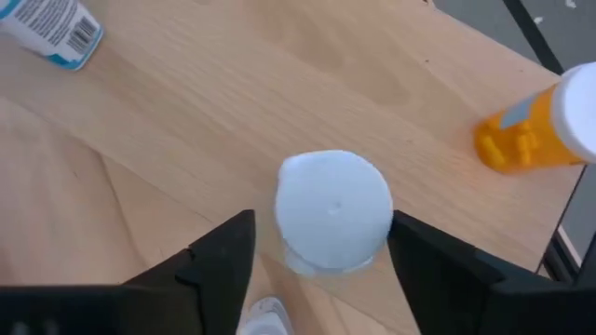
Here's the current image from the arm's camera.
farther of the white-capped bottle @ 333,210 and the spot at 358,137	the spot at 358,137
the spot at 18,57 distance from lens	19.0cm
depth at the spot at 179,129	18.6cm
